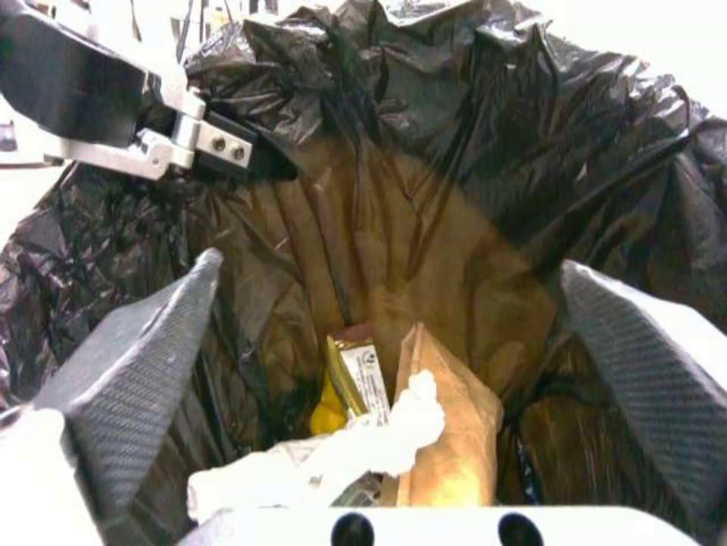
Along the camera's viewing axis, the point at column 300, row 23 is 172 millimeters out.
